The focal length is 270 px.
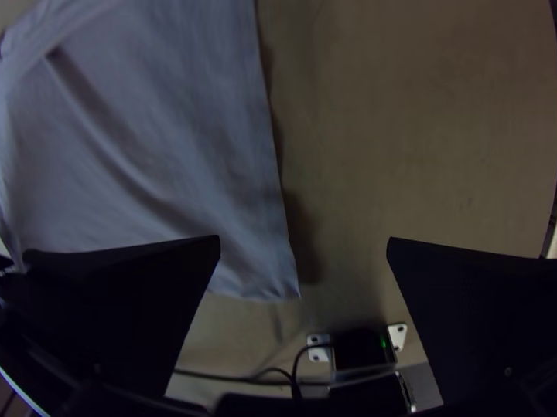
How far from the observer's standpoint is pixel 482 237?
0.214m

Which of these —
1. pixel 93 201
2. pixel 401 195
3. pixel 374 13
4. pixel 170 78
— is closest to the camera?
pixel 374 13

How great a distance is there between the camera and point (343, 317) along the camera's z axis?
0.865ft

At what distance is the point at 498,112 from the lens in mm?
165

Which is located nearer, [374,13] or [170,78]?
[374,13]

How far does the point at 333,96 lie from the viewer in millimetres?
180

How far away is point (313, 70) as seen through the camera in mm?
174

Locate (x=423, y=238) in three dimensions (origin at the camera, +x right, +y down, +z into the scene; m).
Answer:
(0.133, 0.031, 0.220)

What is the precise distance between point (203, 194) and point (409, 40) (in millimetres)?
210

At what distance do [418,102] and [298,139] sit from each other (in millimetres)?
100

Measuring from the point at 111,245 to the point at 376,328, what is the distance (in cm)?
31.2

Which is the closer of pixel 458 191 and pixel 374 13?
pixel 374 13

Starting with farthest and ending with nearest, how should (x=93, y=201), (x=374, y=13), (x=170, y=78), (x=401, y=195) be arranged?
(x=93, y=201) → (x=401, y=195) → (x=170, y=78) → (x=374, y=13)

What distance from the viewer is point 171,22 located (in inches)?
6.50

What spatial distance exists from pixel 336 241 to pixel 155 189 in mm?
168

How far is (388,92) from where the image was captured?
0.572 ft

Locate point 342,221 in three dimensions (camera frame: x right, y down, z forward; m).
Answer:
(0.053, 0.011, 0.219)

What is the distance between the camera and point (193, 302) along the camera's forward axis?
89 millimetres

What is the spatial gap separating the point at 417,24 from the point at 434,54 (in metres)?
0.028

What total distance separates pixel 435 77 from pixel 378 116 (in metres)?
0.060

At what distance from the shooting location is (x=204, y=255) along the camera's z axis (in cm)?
9.8

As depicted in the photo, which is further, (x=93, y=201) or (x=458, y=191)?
(x=93, y=201)

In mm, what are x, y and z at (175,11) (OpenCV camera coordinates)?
(-90, -157, 161)
